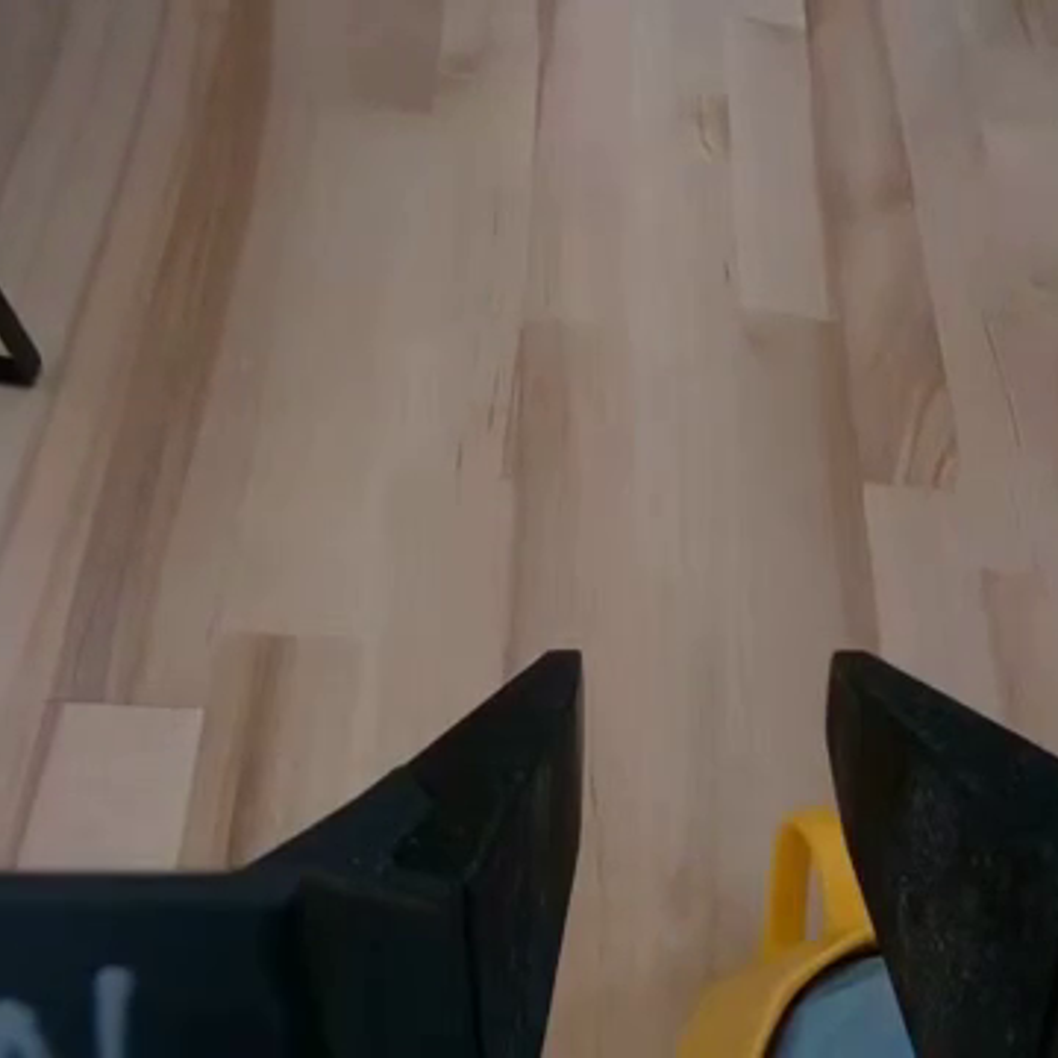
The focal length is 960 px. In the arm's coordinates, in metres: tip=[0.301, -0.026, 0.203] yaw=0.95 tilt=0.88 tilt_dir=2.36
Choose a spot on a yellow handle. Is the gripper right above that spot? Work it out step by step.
Yellow handle: at (809, 850)
Where the gripper would land: (544, 934)
Offset right in the image: about 0.060 m
Offset up in the image: about 0.012 m
Image right, in the arm's axes = (cos(yaw), sin(yaw)) = (cos(0.95), sin(0.95)) = (0.582, 0.813)
Image up, in the arm's axes = (-sin(yaw), cos(yaw)) = (-0.813, 0.582)
Move = offset right * image right + offset up * image up = 0.060 * (0.582, 0.813) + 0.012 * (-0.813, 0.582) = (0.025, 0.056) m
New position = tip + move = (0.301, -0.026) + (0.025, 0.056) = (0.326, 0.030) m
Length of the move = sqrt(0.025^2 + 0.056^2) = 0.061 m
Lined up (within 0.02 m)? 0.061 >= 0.02, so no
